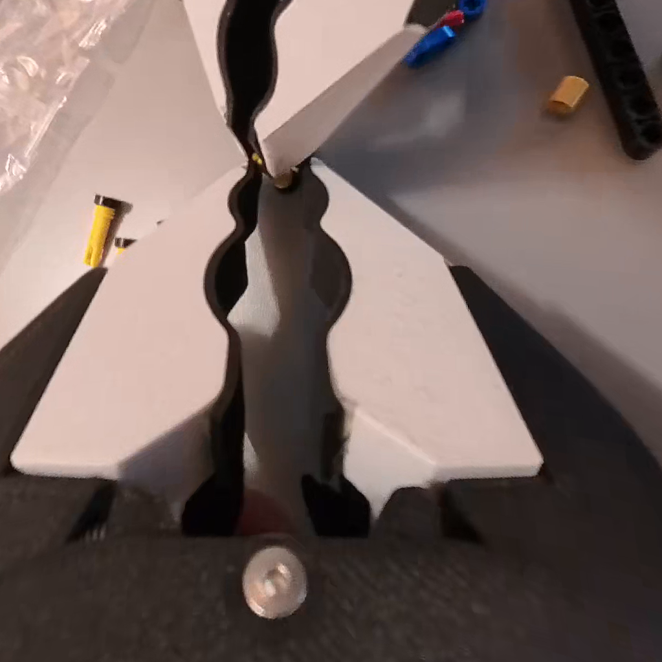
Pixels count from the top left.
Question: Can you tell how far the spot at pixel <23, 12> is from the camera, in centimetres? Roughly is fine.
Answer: 16

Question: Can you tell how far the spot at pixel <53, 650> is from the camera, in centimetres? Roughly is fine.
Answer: 5

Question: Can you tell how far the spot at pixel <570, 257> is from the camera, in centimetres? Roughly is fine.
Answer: 14

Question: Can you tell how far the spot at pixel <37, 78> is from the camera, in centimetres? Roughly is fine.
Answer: 16

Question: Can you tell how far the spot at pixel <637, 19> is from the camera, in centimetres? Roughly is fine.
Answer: 14

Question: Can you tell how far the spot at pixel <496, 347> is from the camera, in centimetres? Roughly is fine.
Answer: 8

